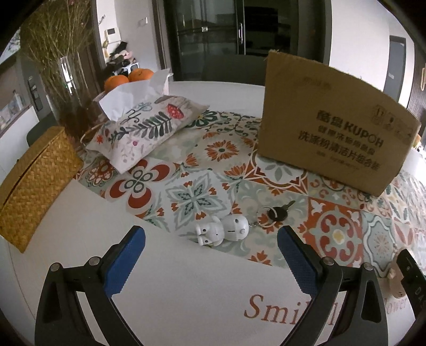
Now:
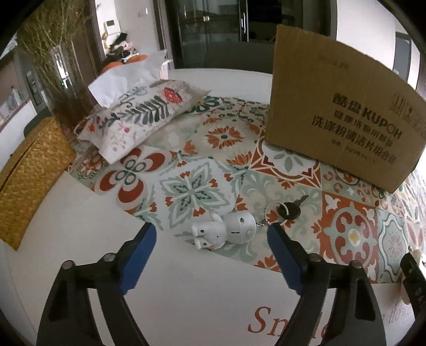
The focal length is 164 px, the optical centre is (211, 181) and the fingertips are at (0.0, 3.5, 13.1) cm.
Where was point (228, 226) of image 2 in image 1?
[225, 225]
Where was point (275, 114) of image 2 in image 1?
[266, 130]
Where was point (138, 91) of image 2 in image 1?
[144, 106]
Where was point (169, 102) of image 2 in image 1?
[172, 117]
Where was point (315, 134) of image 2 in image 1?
[302, 147]
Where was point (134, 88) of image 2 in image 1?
[140, 104]
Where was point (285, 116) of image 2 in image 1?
[274, 132]
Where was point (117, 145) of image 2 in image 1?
[126, 157]
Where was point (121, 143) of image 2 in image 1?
[130, 155]
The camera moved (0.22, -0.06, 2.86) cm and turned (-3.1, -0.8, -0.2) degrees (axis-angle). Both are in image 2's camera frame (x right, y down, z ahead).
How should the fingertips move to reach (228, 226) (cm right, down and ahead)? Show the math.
Match in image 1: (225, 225)
Lens distortion: small
Corrected for the turn = (225, 225) rotated by (3.1, 0.8, 0.2) degrees = (227, 216)
Parallax in y = 216 − 226 = -10 px
Pixels from centre = 216 − 181 = 35 px
Depth = (focal length × move down − pixels from centre × move ahead) ÷ parallax = (164 × (-0.06) − 35 × 2.86) ÷ (-10) = (-9.84 − 100.1) ÷ (-10) = -109.94 ÷ (-10) = 11.0 cm
Right of the camera = (x − centre x) × depth ÷ focal length = (228 − 211) × 11.0 ÷ 164 = 1.1 cm
Down from the camera = (y − centre y) × depth ÷ focal length = (226 − 181) × 11.0 ÷ 164 = 3.0 cm
From the fingertips = (right, down, depth) − fingertips = (1.1, 3.0, 11.0) − (0.0, 3.5, 13.1) = (1.1, -0.5, -2.1) cm
Would the fingertips close on that exact spot? yes
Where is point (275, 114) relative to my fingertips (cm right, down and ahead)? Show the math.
Match in image 1: (266, 130)
Lens distortion: too large to triangulate
Depth by eye ≈ 16.4 cm
Right of the camera ≈ 7.2 cm
Down from the camera ≈ -7.5 cm
From the fingertips = (right, down, depth) − fingertips = (7.2, -7.5, 16.4) − (0.0, 3.5, 13.1) = (7.2, -11.0, 3.3) cm
Would the fingertips close on that exact spot? no
